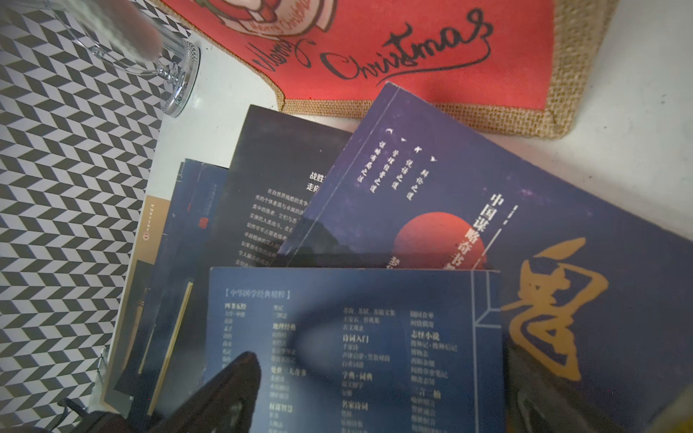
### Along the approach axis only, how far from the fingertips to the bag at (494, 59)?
6.2 cm forward.

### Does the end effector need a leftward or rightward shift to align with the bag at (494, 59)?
Looks like right.

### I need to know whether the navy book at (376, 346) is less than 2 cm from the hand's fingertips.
yes

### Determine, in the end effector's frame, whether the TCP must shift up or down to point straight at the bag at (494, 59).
It's up.

